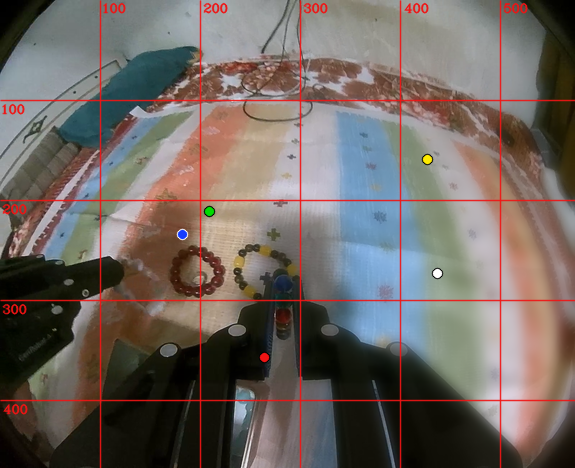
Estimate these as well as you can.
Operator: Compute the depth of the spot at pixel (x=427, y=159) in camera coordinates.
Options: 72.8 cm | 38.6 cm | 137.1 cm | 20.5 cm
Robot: 38.6 cm
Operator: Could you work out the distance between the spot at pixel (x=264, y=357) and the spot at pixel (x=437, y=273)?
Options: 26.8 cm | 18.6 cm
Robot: 26.8 cm
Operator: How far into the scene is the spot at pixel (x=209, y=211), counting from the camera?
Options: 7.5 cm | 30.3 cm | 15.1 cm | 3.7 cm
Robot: 30.3 cm
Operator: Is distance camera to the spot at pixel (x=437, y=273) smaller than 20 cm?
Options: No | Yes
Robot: No
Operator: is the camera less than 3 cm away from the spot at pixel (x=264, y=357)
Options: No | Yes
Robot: No
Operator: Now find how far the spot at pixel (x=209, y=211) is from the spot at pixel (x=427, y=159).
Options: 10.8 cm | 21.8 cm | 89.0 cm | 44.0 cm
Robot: 44.0 cm
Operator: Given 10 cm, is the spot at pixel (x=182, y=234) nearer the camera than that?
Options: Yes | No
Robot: No
